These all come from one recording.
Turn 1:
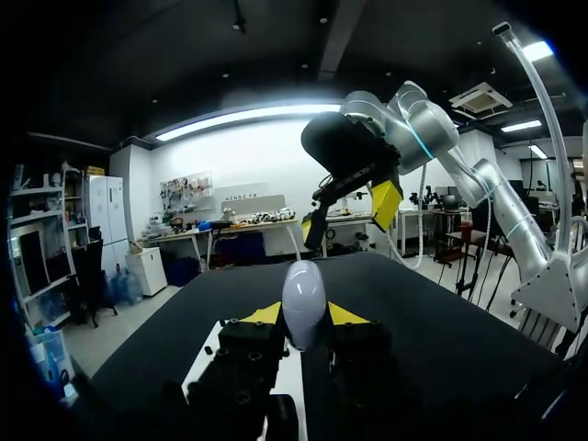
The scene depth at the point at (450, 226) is 9.4 ft.
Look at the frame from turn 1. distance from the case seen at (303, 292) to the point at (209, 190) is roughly 11.0 ft
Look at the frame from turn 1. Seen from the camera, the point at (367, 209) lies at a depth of 9.8 ft.
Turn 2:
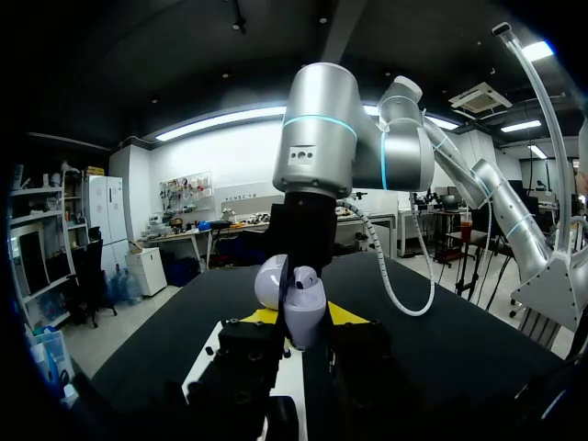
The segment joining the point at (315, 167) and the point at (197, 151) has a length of 11.8 ft.
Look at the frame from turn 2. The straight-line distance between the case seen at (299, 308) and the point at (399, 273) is 1.6 ft.
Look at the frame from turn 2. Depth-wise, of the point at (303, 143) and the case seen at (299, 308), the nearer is the case seen at (299, 308).
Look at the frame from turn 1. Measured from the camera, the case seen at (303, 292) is 0.3 ft away.
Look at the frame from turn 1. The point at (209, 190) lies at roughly 9.6 ft from the camera.
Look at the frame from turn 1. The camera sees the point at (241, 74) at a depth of 7.1 ft.
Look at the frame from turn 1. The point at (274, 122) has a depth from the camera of 9.7 ft.
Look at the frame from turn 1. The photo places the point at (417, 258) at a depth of 8.7 ft.
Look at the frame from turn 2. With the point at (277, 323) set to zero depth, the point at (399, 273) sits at 1.3 ft.
